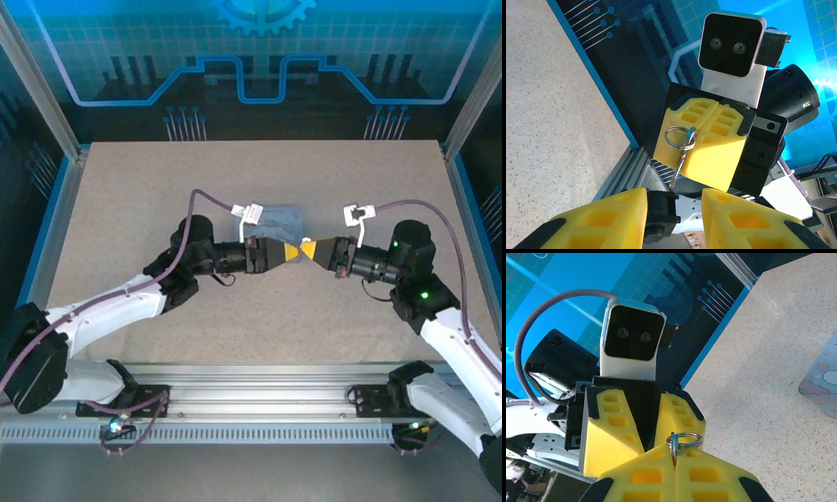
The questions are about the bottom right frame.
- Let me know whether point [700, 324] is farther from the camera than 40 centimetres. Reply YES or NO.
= YES
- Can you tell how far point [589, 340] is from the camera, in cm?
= 70.2
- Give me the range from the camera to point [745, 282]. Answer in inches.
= 32.7
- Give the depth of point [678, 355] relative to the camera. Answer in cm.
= 82.9
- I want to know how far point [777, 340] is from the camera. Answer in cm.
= 50.7
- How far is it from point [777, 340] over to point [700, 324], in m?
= 0.377
